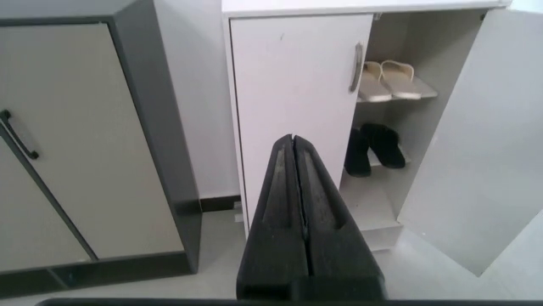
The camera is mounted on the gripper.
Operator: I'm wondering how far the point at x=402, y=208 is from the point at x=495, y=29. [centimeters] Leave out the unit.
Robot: 50.5
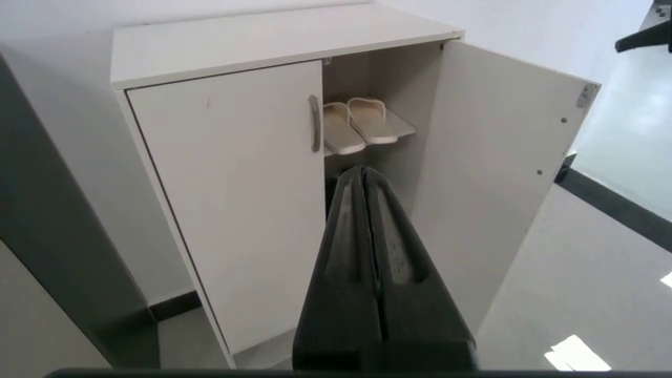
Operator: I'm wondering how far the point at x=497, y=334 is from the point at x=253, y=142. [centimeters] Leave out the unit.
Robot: 93.6
